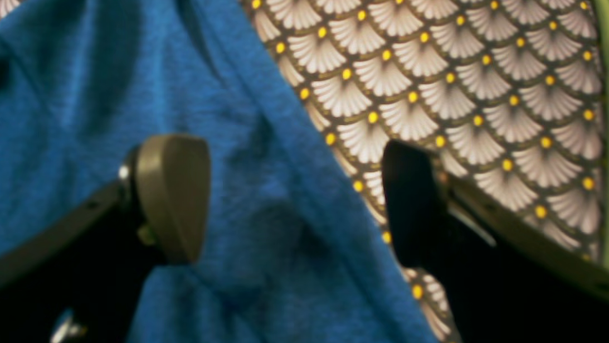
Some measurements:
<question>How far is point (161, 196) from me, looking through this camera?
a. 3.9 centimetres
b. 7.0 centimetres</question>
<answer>b</answer>
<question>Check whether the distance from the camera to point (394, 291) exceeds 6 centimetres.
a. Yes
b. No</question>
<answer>a</answer>
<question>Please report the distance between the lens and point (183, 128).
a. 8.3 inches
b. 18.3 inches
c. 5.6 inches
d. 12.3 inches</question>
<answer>c</answer>
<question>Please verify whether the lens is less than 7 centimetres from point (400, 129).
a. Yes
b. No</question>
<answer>b</answer>
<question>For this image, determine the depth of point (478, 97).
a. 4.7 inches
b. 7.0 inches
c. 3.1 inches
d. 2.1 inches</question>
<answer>b</answer>
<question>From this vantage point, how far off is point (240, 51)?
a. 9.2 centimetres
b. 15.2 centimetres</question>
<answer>b</answer>
